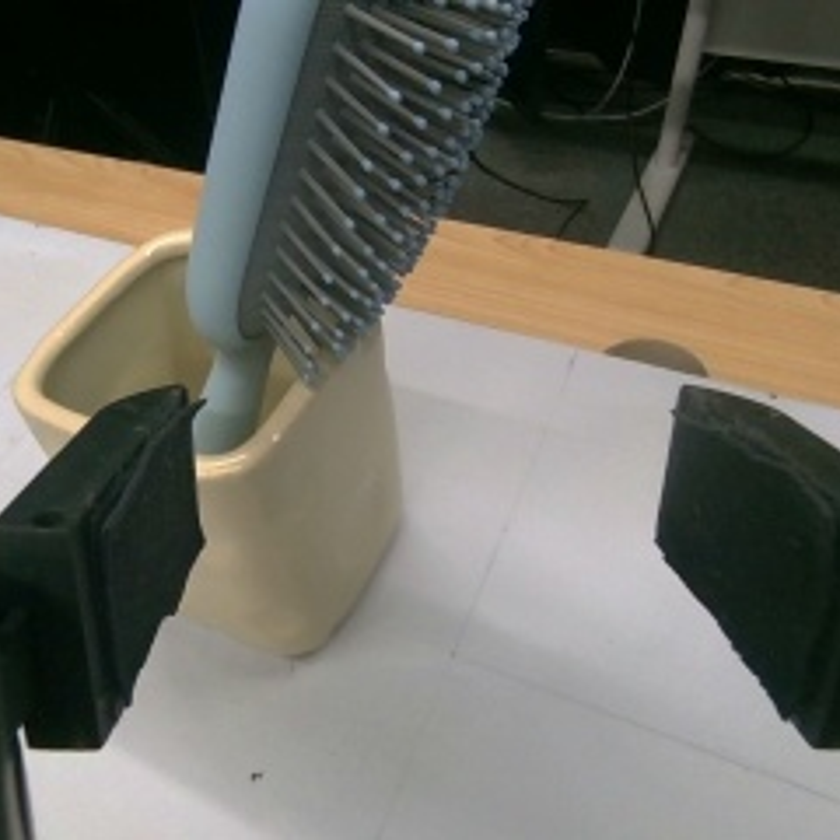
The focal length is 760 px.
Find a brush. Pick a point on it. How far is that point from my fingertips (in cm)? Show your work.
Where the fingertips would meet: pixel (429, 464), depth: about 11.2 cm
Brush: pixel (362, 78), depth: about 13.3 cm
Ahead = object depth - fingertip depth = 13.3 - 11.2 = 2.1 cm
Right of the fingertips: about -1.0 cm
Down from the fingertips: about -6.6 cm
Total distance = sqrt(ahead^2 + right^2 + down^2) = sqrt(2.1^2 + (-1.0)^2 + (-6.6)^2) = 7.0 cm
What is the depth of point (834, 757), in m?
0.216
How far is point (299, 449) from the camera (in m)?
0.185
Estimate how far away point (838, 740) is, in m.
0.075
